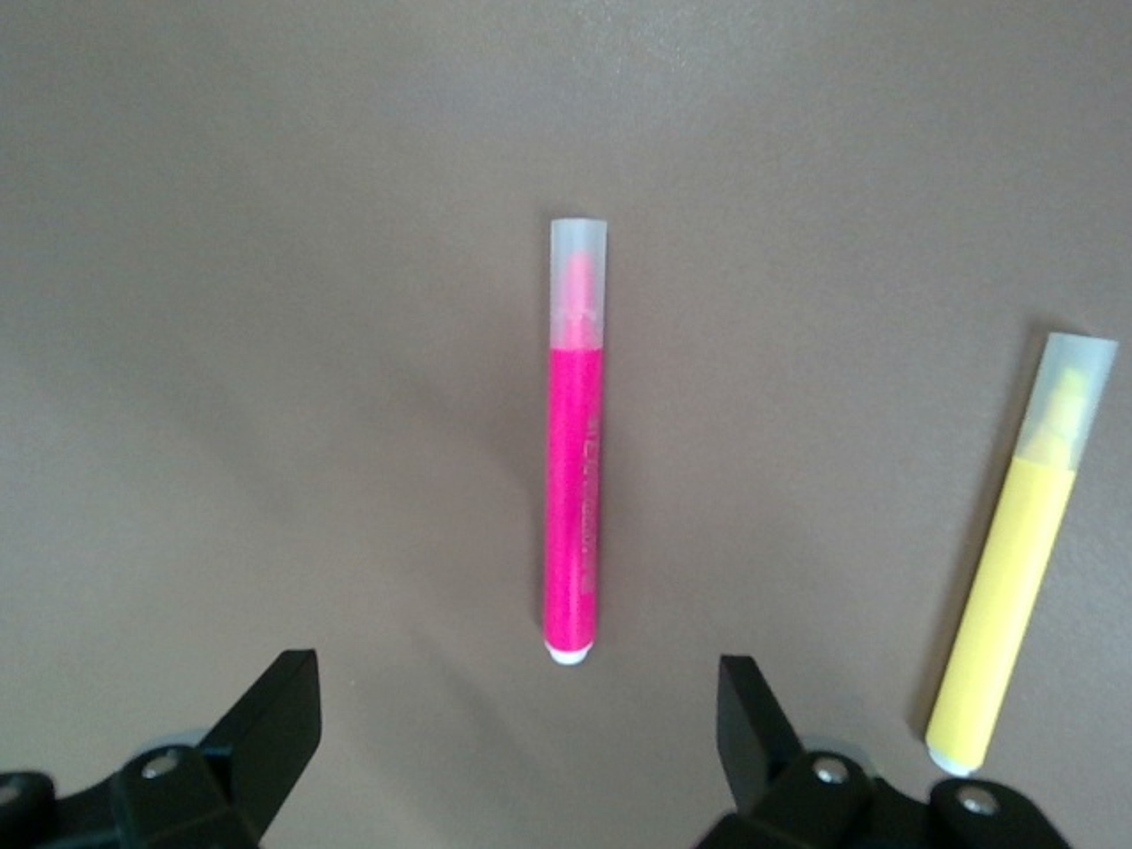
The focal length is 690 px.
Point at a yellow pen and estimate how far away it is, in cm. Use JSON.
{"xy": [1017, 586], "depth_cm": 18.9}
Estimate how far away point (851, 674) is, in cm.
21.0
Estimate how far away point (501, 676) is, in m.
0.225
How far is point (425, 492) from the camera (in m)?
0.215
